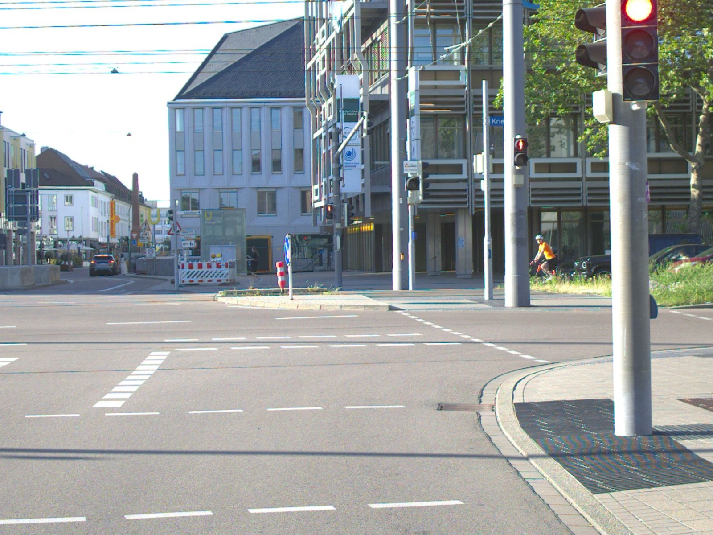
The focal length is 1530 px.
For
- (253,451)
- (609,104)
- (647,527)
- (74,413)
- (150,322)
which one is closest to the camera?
(647,527)

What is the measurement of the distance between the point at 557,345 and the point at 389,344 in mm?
2329

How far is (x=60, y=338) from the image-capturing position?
22968mm

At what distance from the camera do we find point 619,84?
62.3 m

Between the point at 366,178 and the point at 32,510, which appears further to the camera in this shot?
the point at 366,178

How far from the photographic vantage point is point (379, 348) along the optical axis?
67.2ft

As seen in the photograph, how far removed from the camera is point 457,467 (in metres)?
10.3

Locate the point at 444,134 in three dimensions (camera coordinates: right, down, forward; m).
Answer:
(4.15, -6.25, 72.41)

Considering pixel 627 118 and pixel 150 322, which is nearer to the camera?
pixel 150 322

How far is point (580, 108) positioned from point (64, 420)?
1940 inches

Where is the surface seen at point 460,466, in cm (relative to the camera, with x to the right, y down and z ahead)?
(70, 133, 1027)

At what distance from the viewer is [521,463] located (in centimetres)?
1048

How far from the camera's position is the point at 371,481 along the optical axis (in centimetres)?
948

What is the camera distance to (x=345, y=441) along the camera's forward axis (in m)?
11.5

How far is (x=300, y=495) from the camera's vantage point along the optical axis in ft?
29.8

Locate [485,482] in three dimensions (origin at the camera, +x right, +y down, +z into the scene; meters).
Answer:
(0.81, 1.33, 9.57)

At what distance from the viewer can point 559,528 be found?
8052 millimetres

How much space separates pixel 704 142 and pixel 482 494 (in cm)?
6708

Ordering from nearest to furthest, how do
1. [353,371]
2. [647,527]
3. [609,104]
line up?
[647,527] < [353,371] < [609,104]

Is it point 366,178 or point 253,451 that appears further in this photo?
point 366,178

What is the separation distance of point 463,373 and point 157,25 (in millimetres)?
21883

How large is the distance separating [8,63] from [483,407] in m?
25.1

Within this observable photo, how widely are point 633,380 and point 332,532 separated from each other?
8.36 metres
